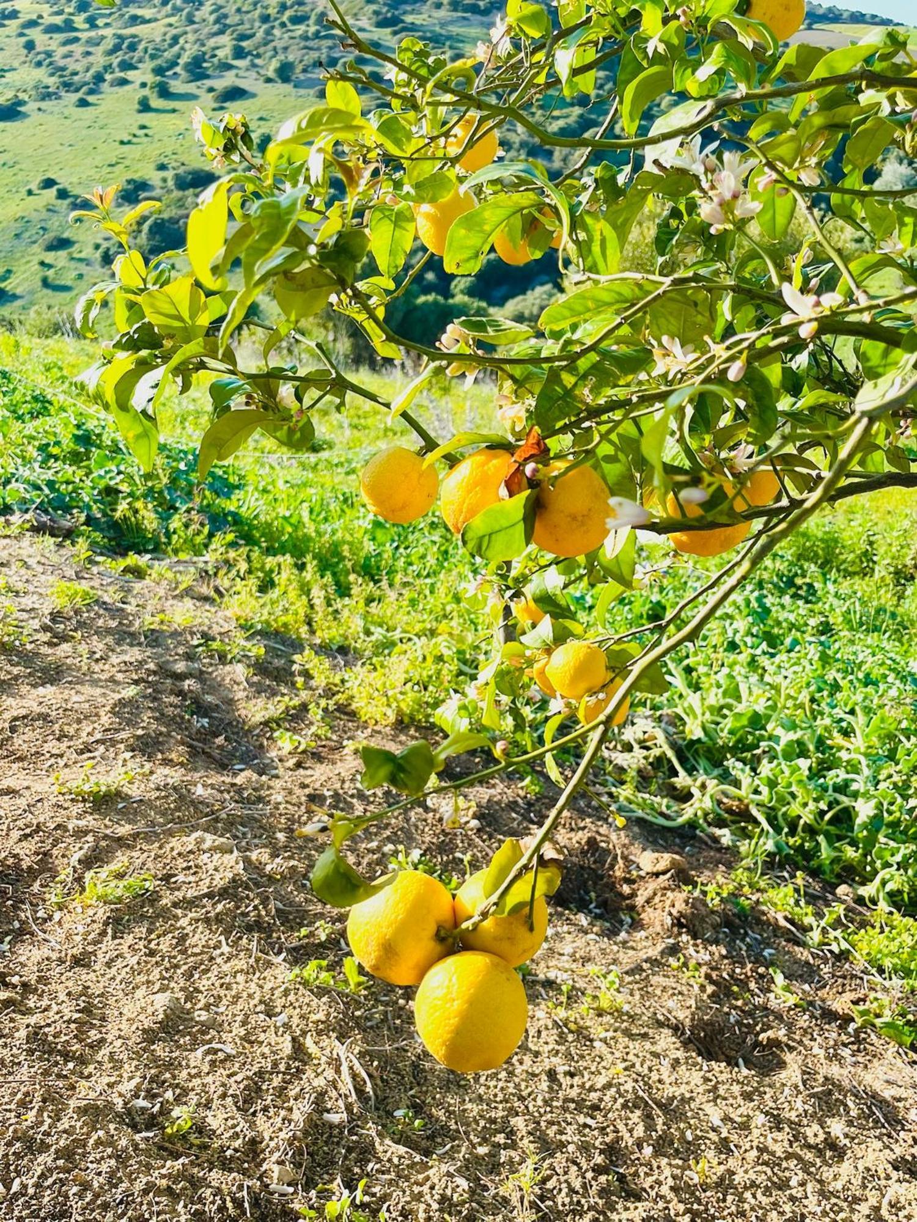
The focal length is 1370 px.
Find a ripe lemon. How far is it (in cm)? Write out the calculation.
Location: (471, 1010)
Endpoints: (469, 1071), (473, 951)
Apparent span = sqrt((473 - 469)**2 + (1071 - 951)**2) = 120 px
Physical span ~ 7.0 cm
Distance = focal length * physical span / apparent span = 1370 * 7.0 / 120 = 79.9 cm
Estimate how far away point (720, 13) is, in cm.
91.8
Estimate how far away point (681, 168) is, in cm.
84.3
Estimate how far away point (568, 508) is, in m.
0.774
